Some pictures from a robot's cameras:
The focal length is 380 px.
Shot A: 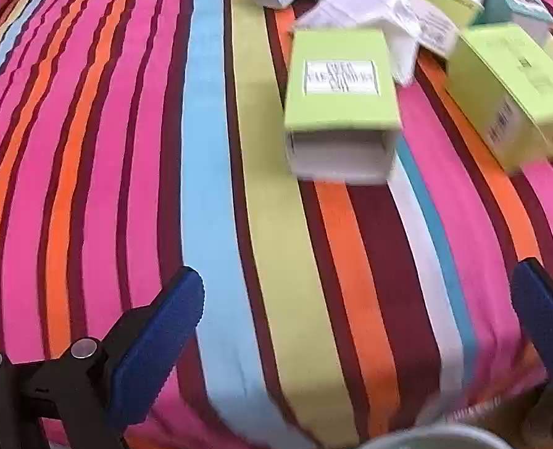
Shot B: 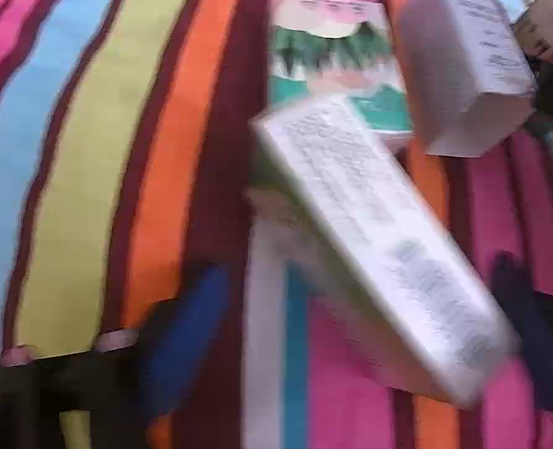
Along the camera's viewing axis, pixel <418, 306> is eight centimetres out.
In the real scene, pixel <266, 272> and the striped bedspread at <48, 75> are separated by twelve centimetres, point to point.
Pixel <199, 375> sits eleven centimetres from the camera.
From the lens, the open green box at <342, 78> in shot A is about eighteen centimetres away.
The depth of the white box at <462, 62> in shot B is eleven centimetres.
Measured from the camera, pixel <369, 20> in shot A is twenty centimetres away.
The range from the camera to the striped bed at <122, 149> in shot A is twenty-three centimetres.
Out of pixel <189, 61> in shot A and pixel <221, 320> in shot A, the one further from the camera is pixel <189, 61> in shot A.
